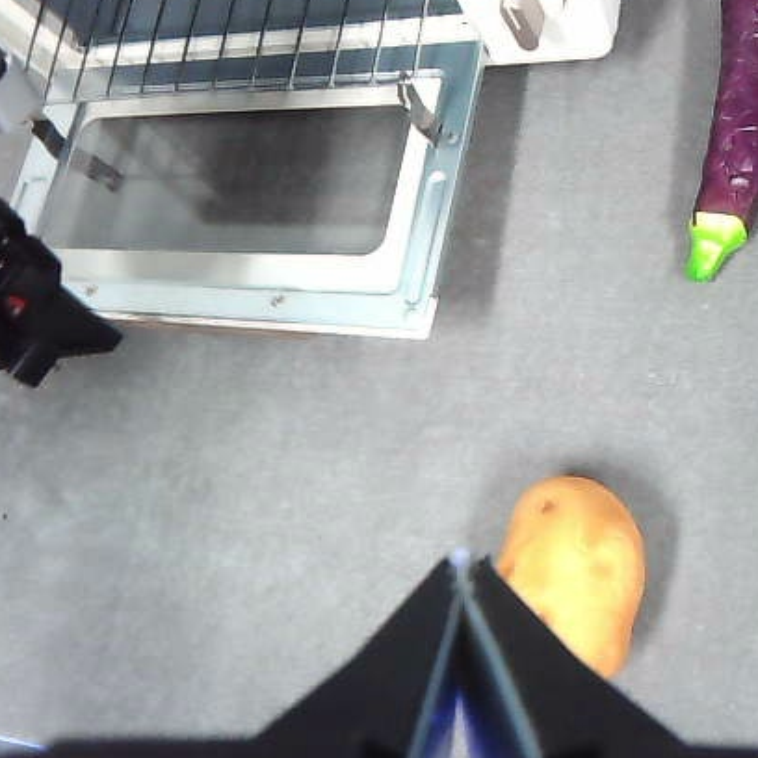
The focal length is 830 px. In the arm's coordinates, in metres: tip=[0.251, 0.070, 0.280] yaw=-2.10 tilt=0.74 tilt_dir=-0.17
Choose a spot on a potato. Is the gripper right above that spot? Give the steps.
Potato: at (576, 567)
Where the gripper would land: (646, 651)
Offset right in the picture ≈ -0.021 m
Offset up in the picture ≈ 0.030 m
Picture right, in the arm's axes = (cos(yaw), sin(yaw)) = (cos(-2.10), sin(-2.10)) = (-0.505, -0.863)
Picture up, in the arm's axes = (-sin(yaw), cos(yaw)) = (0.863, -0.505)
Move = offset right × picture right + offset up × picture up = -0.021 × (-0.505, -0.863) + 0.030 × (0.863, -0.505) = (0.036, 0.003) m
Target = tip + move = (0.251, 0.070) + (0.036, 0.003) = (0.287, 0.073) m
Distance to move = √(0.036² + 0.003²) = 0.036 m
Lined up (within 0.02 m)? 0.036 ≥ 0.02, so no
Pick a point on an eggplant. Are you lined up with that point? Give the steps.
Eggplant: at (749, 112)
Where the gripper would land: (646, 651)
Offset right in the picture ≈ 0.064 m
Offset up in the picture ≈ 0.239 m
Picture right, in the arm's axes = (cos(yaw), sin(yaw)) = (cos(-2.10), sin(-2.10)) = (-0.505, -0.863)
Picture up, in the arm's axes = (-sin(yaw), cos(yaw)) = (0.863, -0.505)
Move = offset right × picture right + offset up × picture up = 0.064 × (-0.505, -0.863) + 0.239 × (0.863, -0.505) = (0.174, -0.176) m
Target = tip + move = (0.251, 0.070) + (0.174, -0.176) = (0.425, -0.106) m
Distance to move = √(0.174² + (-0.176)²) = 0.247 m
Lined up (within 0.02 m)? 0.247 ≥ 0.02, so no
